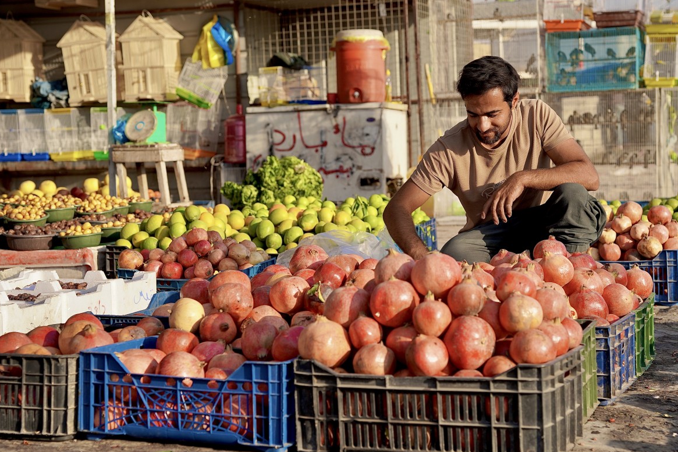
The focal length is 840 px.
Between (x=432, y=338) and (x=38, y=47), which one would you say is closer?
(x=432, y=338)

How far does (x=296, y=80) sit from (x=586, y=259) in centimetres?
852

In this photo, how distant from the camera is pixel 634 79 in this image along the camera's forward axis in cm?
1359

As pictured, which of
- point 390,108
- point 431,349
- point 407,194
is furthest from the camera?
point 390,108

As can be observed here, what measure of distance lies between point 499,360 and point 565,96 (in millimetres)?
10701

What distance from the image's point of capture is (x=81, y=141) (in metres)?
13.1

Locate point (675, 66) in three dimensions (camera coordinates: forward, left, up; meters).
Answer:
(13.70, -5.54, 2.64)

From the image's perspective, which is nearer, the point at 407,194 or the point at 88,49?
the point at 407,194

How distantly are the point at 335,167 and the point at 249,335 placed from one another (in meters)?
8.49

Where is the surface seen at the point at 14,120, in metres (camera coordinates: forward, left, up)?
(13.20, 5.03, 1.64)

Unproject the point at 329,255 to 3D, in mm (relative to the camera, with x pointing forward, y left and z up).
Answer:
(5761, 63, -203)

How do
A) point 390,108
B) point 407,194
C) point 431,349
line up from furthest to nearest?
point 390,108 → point 407,194 → point 431,349

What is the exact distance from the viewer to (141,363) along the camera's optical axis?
3.38m

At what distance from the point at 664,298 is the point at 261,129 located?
7.02 m

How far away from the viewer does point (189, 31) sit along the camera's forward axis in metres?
13.1

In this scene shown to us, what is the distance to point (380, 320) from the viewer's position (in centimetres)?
320

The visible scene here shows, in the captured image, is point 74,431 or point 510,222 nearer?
point 74,431

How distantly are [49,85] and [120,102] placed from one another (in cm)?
113

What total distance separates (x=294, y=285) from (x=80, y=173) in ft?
36.3

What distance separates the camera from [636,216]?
652 cm

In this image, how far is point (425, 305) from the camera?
9.99 ft

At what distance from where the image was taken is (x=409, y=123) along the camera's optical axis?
12863 millimetres

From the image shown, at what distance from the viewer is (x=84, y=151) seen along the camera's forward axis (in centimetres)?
1306
